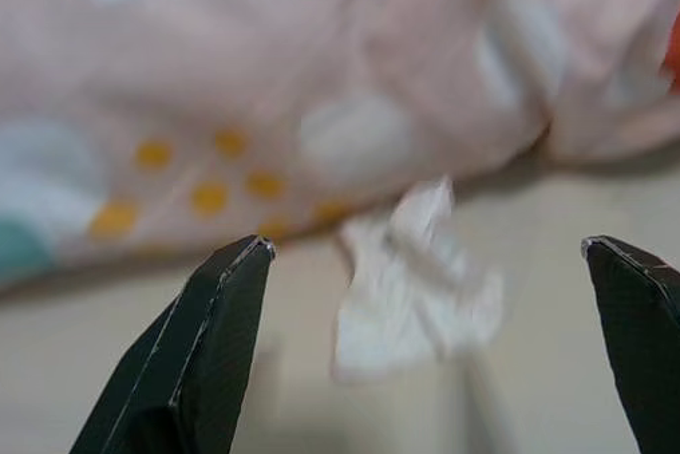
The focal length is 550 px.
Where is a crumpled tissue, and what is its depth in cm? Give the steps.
Position in the image: (414, 287)
Edge pixels: (386, 215), (428, 360)
Size in the image = sqrt((428 - 386)^2 + (360 - 215)^2) = 151 px
Physical size ≈ 6.0 cm
Depth = focal length * physical size / size in the image = 550 * 6.0 / 151 = 21.9 cm
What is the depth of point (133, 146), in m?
0.188
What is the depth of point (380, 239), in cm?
23.0
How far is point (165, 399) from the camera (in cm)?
6.5
